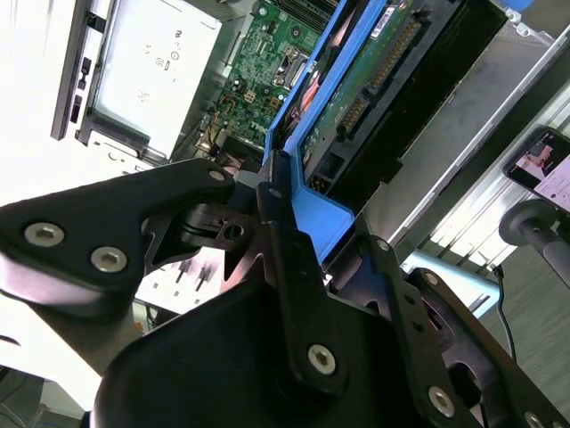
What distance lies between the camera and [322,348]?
68 millimetres

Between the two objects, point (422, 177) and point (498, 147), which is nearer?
point (498, 147)

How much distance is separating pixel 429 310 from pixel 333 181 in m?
0.058

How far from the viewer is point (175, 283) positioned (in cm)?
63.0

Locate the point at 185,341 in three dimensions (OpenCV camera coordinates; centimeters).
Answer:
(-1.8, 2.4, 6.4)

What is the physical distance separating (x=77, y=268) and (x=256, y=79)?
1.320 feet

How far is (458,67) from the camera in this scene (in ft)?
0.374

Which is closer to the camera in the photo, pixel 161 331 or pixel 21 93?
pixel 161 331

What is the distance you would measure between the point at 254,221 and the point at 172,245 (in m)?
0.025

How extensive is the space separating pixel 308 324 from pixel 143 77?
0.952 feet

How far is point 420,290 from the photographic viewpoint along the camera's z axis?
0.386ft

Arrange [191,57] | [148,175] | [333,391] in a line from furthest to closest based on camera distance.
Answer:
[191,57], [148,175], [333,391]

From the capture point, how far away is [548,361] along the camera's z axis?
1933 millimetres

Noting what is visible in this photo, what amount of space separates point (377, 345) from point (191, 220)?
6.0 cm

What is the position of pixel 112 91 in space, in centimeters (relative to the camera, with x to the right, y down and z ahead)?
(-14.9, -10.4, 30.3)

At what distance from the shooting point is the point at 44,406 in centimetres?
212.2

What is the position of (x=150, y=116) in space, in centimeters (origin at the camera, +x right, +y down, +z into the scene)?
(-11.9, -8.5, 31.4)

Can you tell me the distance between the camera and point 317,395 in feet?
0.201

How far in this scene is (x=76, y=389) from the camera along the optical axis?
0.223 ft

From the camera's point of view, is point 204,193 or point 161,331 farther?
point 204,193

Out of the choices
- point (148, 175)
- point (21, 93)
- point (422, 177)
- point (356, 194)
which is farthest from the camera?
point (21, 93)

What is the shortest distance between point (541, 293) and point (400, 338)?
2039mm

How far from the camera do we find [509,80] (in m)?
0.305
